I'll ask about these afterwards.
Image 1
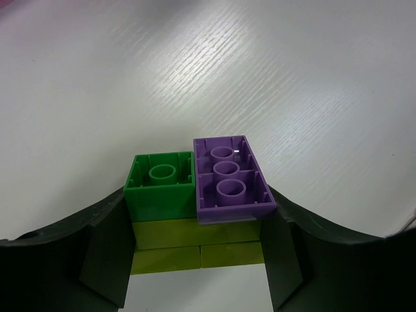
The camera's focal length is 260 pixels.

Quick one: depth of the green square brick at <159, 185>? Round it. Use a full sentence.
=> From the viewpoint of this photo, the green square brick at <159, 185> is 12 cm away.
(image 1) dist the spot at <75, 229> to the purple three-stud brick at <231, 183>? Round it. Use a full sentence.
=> The estimated distance from the purple three-stud brick at <231, 183> to the spot at <75, 229> is 6 cm.
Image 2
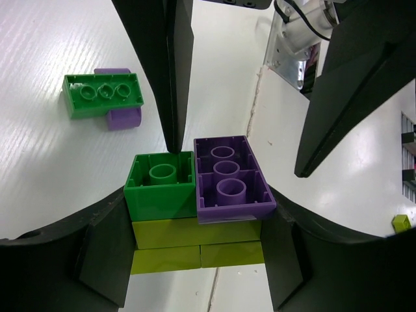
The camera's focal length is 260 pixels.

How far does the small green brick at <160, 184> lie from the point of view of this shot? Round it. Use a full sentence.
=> In camera coordinates, the small green brick at <160, 184> has a depth of 12 cm.
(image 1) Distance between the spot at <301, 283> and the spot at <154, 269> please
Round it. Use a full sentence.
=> distance from the spot at <301, 283> to the spot at <154, 269> is roughly 8 cm
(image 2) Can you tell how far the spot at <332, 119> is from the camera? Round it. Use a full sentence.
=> Seen from the camera, the spot at <332, 119> lies at a depth of 11 cm.
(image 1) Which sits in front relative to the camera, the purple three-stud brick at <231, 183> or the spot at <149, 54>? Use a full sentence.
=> Of the spot at <149, 54> and the purple three-stud brick at <231, 183>, the one nearer the lens is the purple three-stud brick at <231, 183>.
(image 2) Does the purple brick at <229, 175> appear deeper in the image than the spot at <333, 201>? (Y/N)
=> N
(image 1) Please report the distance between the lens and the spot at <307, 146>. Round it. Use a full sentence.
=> The depth of the spot at <307, 146> is 21 cm.
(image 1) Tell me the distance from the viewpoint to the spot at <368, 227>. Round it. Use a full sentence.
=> From the lens, the spot at <368, 227> is about 23 cm away.
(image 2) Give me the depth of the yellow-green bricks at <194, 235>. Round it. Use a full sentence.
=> The yellow-green bricks at <194, 235> has a depth from the camera of 13 cm.
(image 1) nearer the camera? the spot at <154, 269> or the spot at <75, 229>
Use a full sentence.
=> Comparing the spot at <154, 269> with the spot at <75, 229>, the nearer to the camera is the spot at <75, 229>.
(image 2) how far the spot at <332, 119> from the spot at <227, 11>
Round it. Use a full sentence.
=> The spot at <332, 119> and the spot at <227, 11> sit about 34 cm from each other.
